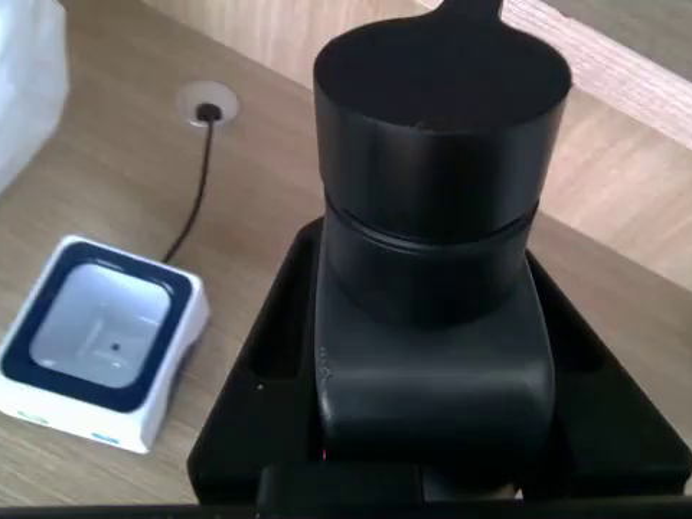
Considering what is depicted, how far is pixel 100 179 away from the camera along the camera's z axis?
40.9 cm

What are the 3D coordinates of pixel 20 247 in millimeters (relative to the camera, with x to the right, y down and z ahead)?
(-248, -9, 367)

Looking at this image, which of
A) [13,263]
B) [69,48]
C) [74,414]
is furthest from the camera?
[69,48]

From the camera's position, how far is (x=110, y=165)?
1.372 ft

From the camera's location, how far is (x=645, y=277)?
1.640 feet

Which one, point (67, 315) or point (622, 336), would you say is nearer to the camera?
point (67, 315)

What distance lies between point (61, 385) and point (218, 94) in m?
0.315

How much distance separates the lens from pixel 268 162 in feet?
1.522

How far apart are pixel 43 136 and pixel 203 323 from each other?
223 mm

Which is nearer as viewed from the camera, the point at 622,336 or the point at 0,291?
the point at 0,291

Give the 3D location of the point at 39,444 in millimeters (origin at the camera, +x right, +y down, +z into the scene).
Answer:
(-201, 122, 316)

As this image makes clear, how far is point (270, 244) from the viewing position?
1.396 ft

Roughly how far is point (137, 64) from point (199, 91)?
0.065 meters

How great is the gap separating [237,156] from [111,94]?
129mm

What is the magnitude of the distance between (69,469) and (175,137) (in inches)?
11.26

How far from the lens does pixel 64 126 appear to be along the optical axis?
42.3cm

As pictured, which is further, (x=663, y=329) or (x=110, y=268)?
(x=663, y=329)

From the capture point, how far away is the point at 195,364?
0.365 metres

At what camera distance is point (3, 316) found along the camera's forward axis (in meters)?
0.343

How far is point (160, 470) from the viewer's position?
327 mm

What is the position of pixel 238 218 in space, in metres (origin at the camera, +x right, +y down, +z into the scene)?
(-0.095, -0.037, 0.429)

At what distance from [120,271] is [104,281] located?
1.1 centimetres

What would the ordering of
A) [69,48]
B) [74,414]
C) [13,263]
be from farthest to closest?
[69,48]
[13,263]
[74,414]
